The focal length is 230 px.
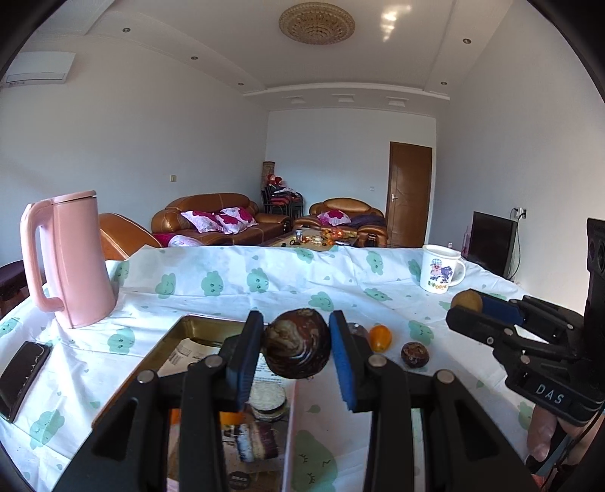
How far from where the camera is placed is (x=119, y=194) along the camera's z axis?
1.865 m

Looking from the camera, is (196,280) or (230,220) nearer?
(196,280)

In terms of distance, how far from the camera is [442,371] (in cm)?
6.5

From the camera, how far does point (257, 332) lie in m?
0.103

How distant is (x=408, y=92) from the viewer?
8.955 ft

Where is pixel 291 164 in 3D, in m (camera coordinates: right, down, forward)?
(-0.092, -1.973, 4.532)

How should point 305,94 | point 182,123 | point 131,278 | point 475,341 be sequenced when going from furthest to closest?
point 305,94
point 182,123
point 131,278
point 475,341

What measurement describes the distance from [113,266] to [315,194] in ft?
14.430

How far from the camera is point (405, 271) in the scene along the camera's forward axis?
540mm

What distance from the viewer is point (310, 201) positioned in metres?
4.580

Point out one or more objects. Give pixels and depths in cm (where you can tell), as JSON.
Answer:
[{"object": "pink kettle", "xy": [72, 257]}, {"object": "dark brown wrinkled fruit", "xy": [297, 348], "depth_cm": 10.4}, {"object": "small orange fruit", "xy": [379, 338], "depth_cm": 27.4}, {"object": "black phone", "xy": [23, 373]}, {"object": "open pink tin", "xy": [197, 326], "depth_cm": 27.0}, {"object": "white cartoon mug", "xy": [439, 273], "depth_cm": 44.8}]

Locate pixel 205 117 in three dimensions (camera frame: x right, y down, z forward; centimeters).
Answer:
(-136.4, -212.0, 280.3)

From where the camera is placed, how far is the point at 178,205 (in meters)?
2.508

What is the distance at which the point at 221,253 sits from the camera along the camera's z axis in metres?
0.483

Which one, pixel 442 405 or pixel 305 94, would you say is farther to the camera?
pixel 305 94

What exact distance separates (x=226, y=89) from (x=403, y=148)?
135.08 inches

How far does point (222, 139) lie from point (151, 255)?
11.734 ft

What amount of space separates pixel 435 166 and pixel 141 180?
4826 mm
